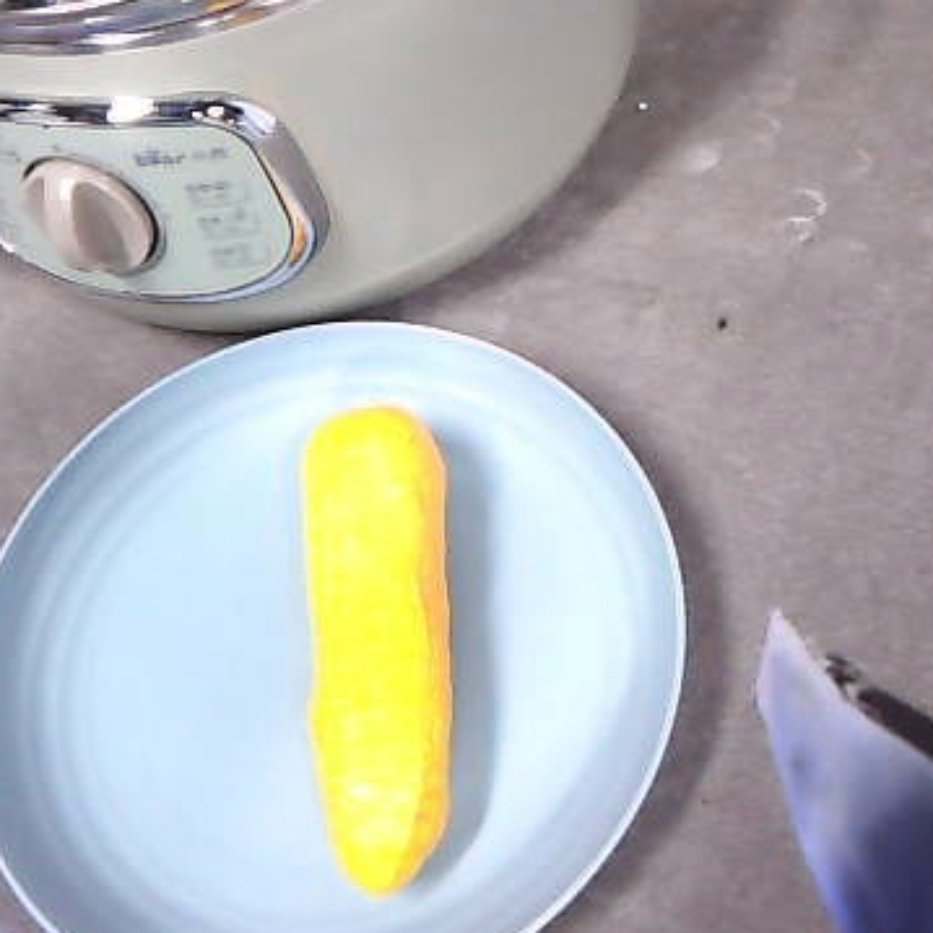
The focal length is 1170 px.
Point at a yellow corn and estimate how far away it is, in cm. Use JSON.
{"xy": [375, 474], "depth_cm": 31.9}
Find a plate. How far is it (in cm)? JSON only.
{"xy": [136, 645], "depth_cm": 34.8}
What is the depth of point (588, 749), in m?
0.299
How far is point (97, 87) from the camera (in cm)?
30.4
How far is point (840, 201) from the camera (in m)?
0.386
